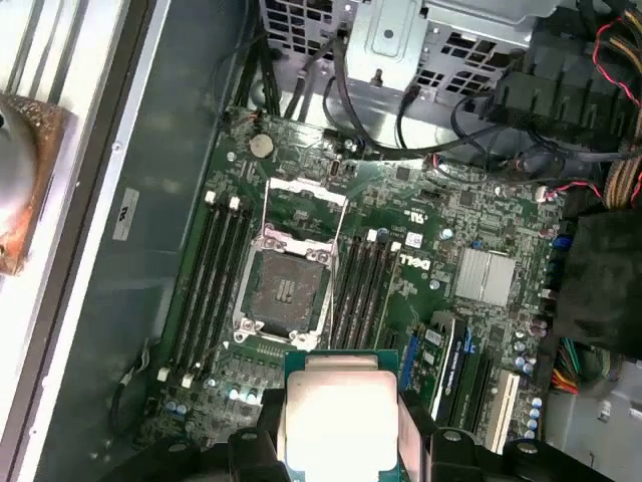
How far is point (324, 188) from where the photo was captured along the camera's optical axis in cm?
34.5

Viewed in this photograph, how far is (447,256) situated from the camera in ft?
1.124

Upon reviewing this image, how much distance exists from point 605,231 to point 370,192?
0.608 ft

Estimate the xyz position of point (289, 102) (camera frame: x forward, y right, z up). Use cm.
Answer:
(35.5, -2.6, 12.7)

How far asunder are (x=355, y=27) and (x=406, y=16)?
3.5 centimetres

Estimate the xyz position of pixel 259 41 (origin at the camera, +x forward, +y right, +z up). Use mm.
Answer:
(330, -50, 170)

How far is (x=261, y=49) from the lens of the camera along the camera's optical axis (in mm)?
334

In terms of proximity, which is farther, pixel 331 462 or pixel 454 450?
pixel 331 462

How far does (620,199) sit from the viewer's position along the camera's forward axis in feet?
0.960

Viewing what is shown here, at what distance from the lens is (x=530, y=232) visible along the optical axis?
13.58 inches

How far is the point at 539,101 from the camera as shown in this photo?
27.5 centimetres

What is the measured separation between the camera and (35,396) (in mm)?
187

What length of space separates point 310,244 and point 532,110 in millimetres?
191

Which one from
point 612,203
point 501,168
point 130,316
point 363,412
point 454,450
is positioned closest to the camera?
point 454,450

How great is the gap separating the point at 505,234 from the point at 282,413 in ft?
0.916

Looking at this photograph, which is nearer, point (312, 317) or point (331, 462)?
point (331, 462)

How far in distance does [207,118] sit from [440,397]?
0.258 metres

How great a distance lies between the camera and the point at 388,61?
0.882ft

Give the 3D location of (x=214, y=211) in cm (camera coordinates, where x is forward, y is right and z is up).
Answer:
(33.8, -8.9, 2.9)

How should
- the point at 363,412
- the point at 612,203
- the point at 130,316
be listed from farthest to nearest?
the point at 612,203 > the point at 130,316 > the point at 363,412

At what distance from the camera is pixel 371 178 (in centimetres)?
34.6

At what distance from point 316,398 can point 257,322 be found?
193 mm

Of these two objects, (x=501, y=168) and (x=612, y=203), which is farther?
(x=501, y=168)
